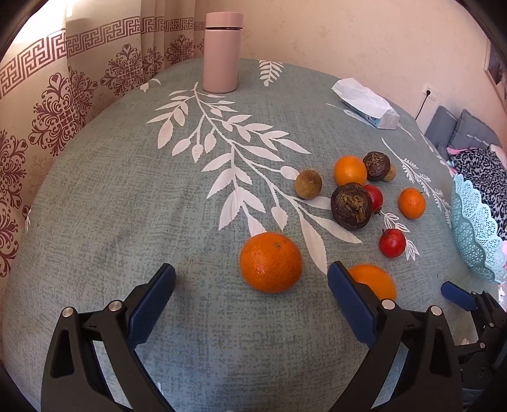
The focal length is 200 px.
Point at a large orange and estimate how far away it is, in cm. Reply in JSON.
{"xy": [270, 258], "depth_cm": 10.6}
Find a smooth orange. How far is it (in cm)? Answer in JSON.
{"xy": [370, 275], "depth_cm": 10.6}
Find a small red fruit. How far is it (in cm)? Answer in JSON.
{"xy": [393, 242], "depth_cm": 14.0}
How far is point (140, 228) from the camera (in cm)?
13.5
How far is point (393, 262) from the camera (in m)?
0.15
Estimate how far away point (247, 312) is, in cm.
11.1
